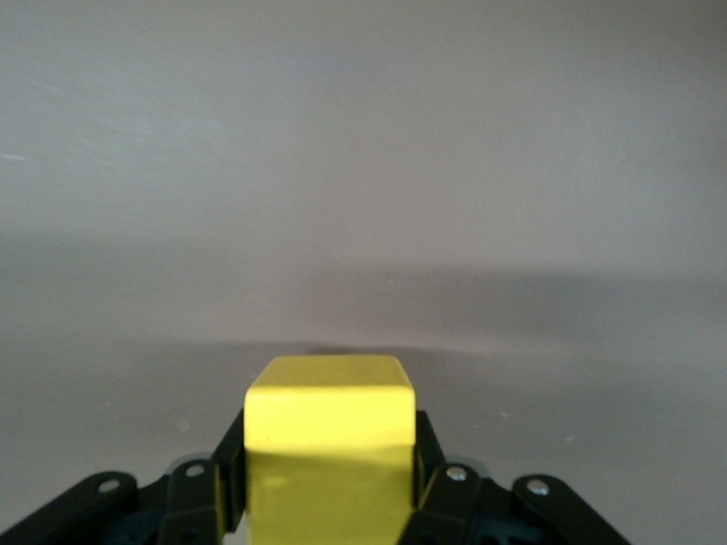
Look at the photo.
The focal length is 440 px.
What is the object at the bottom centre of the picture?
A yellow block
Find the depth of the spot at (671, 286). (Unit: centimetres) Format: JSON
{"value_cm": 21.0}
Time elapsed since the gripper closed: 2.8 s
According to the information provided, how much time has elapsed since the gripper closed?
2.8 s
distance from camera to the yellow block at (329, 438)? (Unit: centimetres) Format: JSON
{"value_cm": 13.1}
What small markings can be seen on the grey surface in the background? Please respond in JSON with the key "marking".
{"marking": "small pale specks"}
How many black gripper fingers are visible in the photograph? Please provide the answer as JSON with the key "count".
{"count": 2}
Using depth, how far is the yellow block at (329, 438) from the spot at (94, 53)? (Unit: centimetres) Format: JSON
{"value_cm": 18.6}
